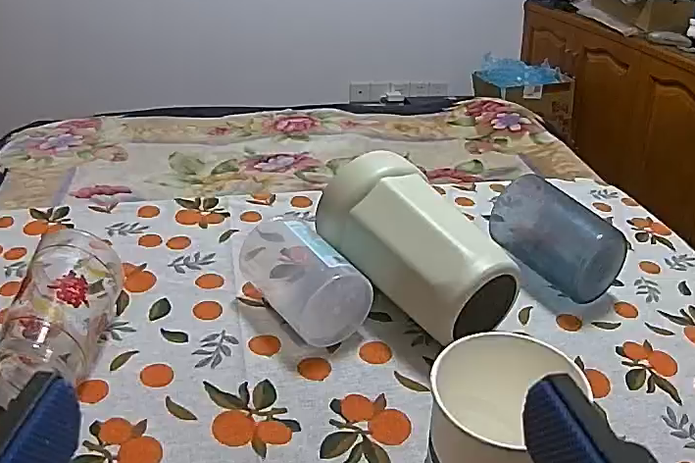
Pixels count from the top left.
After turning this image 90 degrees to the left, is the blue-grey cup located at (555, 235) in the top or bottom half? top
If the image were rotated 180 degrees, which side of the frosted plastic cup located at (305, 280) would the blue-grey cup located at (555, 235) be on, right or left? left
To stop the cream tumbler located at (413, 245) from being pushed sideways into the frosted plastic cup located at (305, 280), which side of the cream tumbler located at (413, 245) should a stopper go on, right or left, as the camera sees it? left
